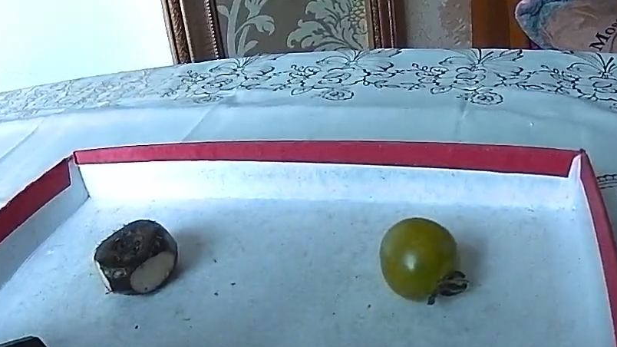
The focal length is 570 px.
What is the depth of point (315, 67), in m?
0.531
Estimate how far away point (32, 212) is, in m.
0.308
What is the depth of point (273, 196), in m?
0.324
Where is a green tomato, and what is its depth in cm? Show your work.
Location: (419, 256)
Edges: (406, 219), (434, 302)
Size in the image = √((434 - 406)² + (302 - 219)²) = 88 px
Physical size ≈ 3.6 cm
Depth = focal length × physical size / size in the image = 570 × 3.6 / 88 = 23.3 cm
